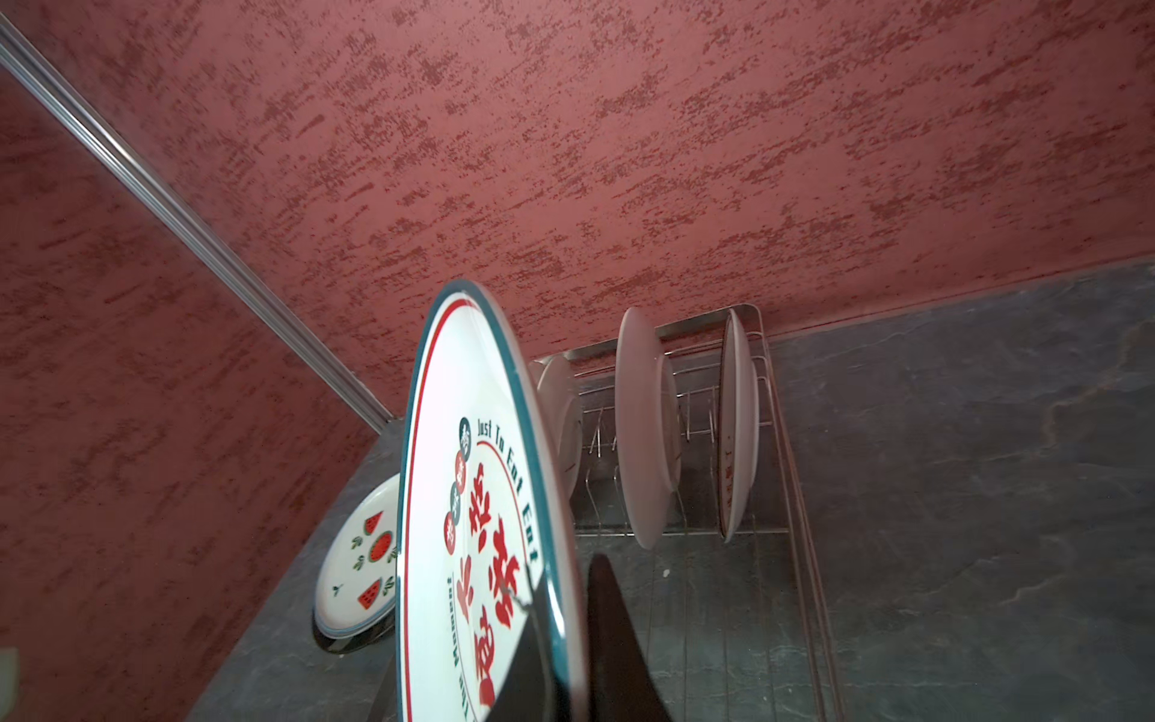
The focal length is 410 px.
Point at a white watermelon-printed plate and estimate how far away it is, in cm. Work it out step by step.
Location: (355, 600)
Opposite edges: (352, 650), (359, 505)
Size in pixels = sqrt((359 - 352)^2 + (650 - 505)^2) = 145 px
Actual size ≈ 19.6 cm
Distance from the camera = focal length * actual size / size in pixels = 410 * 19.6 / 145 = 55.4 cm
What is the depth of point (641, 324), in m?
0.348
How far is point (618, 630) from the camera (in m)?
0.073
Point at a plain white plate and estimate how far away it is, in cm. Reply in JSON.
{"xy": [740, 379], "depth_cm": 27.7}
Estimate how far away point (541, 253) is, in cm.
56.0
